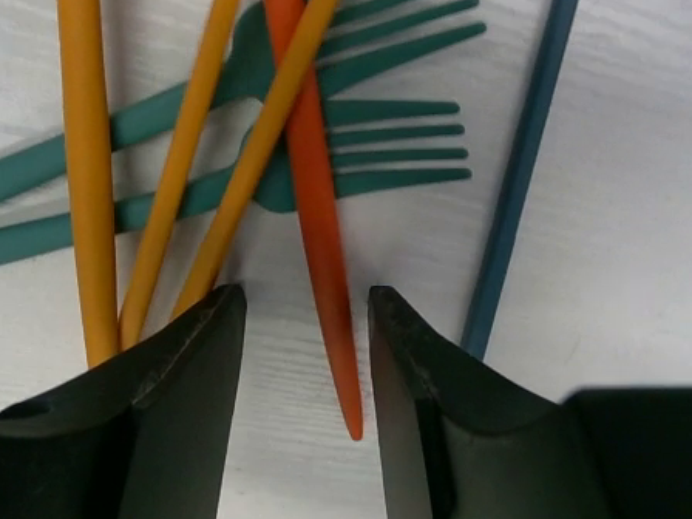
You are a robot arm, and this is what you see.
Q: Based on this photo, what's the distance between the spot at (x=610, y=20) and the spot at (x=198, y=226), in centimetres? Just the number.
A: 10.0
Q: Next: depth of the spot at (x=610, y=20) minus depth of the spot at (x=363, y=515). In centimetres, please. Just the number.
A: -6.9
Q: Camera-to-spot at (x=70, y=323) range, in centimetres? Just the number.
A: 15.0
